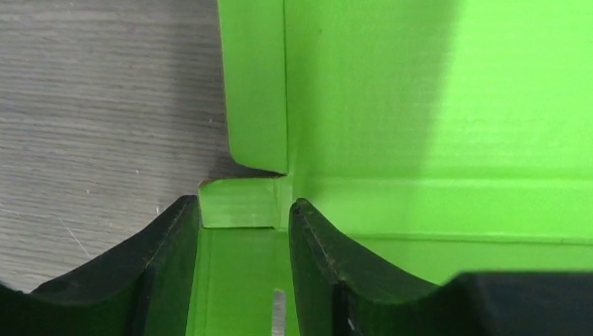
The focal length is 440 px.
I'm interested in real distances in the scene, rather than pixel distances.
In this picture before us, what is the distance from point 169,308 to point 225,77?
0.229 feet

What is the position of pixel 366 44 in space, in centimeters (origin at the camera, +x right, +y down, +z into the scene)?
(2.1, -3.8, 13.6)

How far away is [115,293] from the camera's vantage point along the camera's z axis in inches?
2.57

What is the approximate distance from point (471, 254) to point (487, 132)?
4.2 centimetres

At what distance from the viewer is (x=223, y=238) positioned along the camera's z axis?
0.16m

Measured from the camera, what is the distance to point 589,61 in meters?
0.14

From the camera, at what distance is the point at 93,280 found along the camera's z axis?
75mm

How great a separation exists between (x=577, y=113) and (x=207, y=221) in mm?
126

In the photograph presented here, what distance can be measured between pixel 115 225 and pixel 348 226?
91 millimetres

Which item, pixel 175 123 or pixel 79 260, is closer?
pixel 175 123

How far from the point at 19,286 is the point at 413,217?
167 mm

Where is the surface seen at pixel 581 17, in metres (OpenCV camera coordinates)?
(0.081, -0.043, 0.133)

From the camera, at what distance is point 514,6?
0.434ft

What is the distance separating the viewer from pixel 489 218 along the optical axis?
15.4cm

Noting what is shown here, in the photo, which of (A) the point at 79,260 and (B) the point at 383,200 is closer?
(B) the point at 383,200

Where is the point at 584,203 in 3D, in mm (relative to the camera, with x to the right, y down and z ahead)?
(92, 11, 151)

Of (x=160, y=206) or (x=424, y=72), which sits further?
(x=160, y=206)

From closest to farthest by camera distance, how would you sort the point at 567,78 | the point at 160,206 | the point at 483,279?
the point at 483,279 → the point at 567,78 → the point at 160,206

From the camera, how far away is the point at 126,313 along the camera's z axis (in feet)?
0.20

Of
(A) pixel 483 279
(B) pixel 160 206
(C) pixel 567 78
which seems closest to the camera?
(A) pixel 483 279

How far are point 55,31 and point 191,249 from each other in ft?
0.30

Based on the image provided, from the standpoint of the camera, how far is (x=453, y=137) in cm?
14.7

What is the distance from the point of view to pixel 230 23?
12.5 cm
